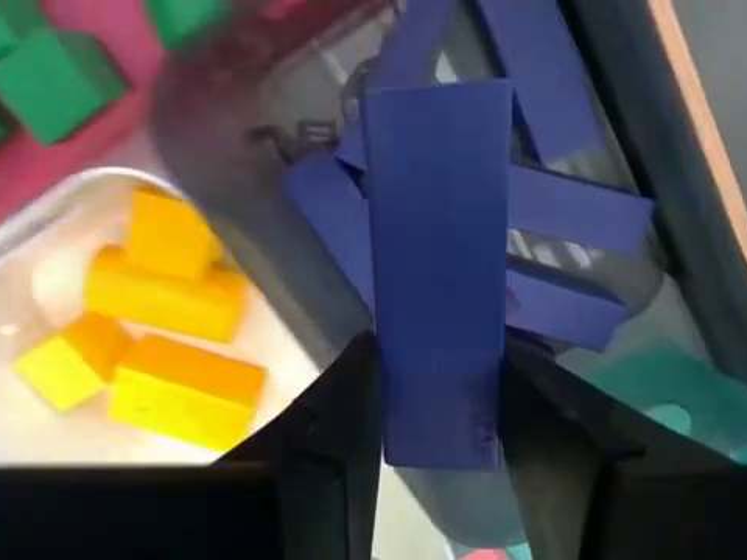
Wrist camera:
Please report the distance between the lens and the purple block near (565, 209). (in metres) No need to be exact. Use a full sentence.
The camera is separated from the purple block near (565, 209) by 0.20 metres.

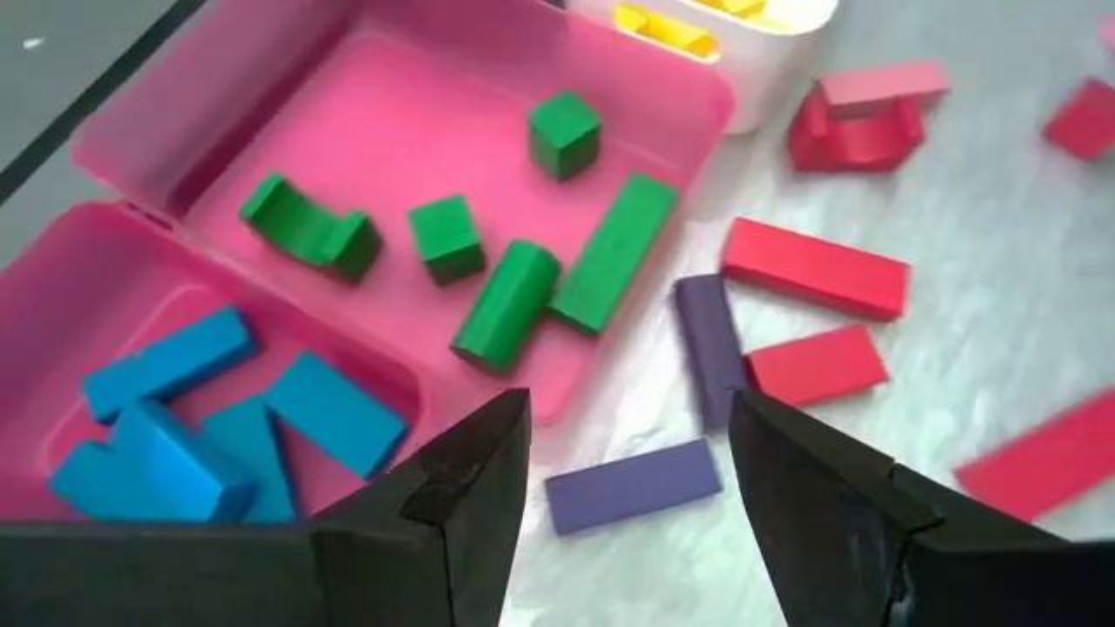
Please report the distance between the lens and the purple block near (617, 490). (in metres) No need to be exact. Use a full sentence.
The camera is separated from the purple block near (617, 490) by 0.25 metres.

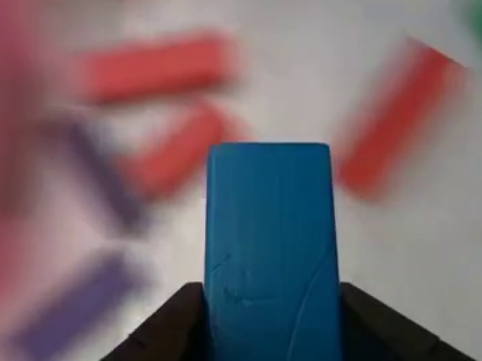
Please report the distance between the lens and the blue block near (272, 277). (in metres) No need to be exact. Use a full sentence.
The camera is separated from the blue block near (272, 277) by 0.09 metres.

